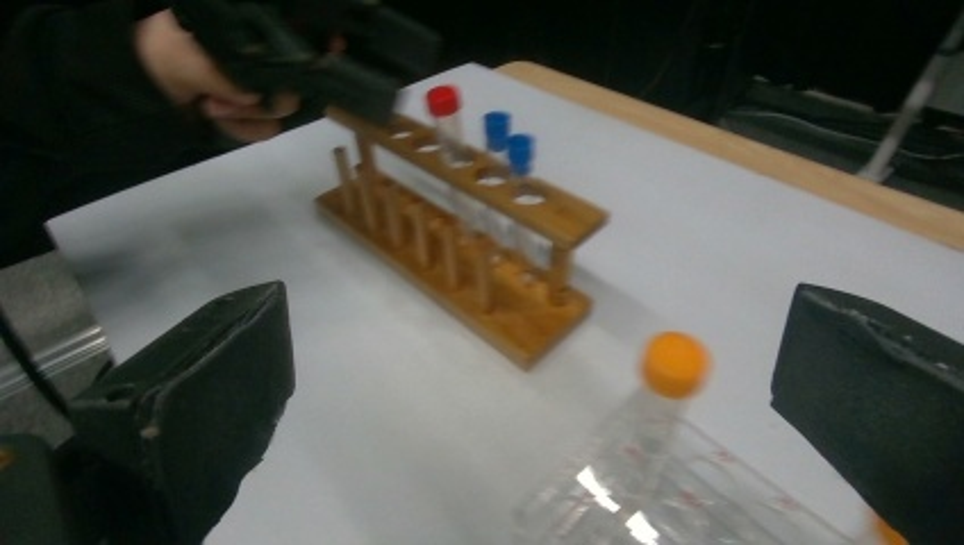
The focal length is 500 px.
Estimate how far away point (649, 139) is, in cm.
50.9
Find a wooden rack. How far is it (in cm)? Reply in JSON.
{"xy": [512, 300], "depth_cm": 32.8}
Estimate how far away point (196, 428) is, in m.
0.06
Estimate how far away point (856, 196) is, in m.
0.46
